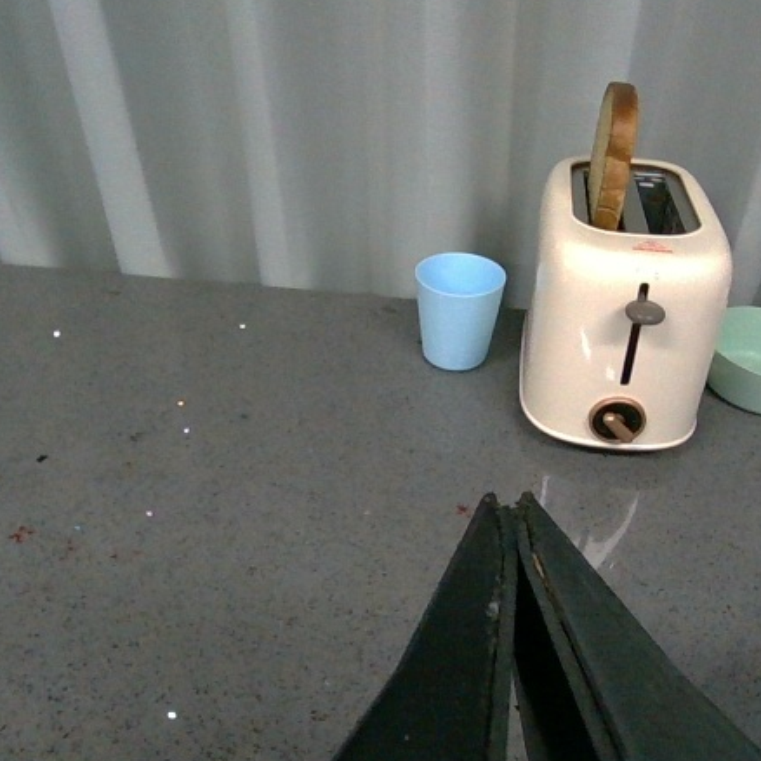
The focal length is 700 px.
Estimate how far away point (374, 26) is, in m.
0.586
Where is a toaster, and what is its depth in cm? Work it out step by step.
Position in the image: (622, 320)
Edges: (534, 290), (720, 318)
Size in the image = √((720 - 534)² + (318 - 290)²) = 188 px
Real size ≈ 12.5 cm
Depth = focal length × real size / size in the image = 700 × 12.5 / 188 = 46.5 cm
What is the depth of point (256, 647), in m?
0.381
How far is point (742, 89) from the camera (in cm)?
58.1
